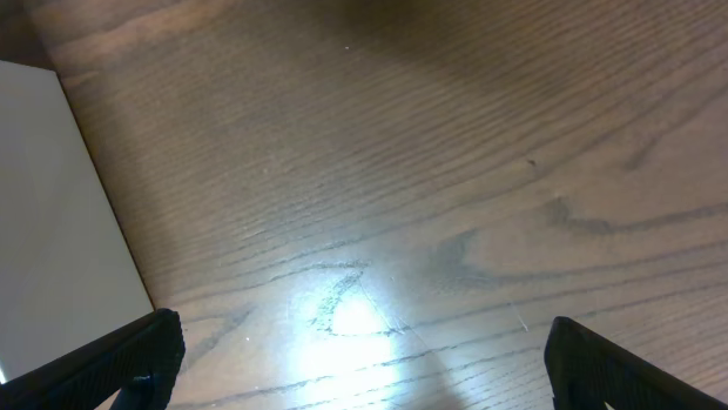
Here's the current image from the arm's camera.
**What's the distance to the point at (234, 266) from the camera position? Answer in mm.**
The camera is 257 mm from the point at (234, 266).

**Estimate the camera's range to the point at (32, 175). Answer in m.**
Maybe 0.204 m.

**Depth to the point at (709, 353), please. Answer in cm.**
The point at (709, 353) sits about 25.2 cm away.

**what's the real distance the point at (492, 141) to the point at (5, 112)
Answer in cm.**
Roughly 27.6 cm.

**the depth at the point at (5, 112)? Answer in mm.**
202 mm.

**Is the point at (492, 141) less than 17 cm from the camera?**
no

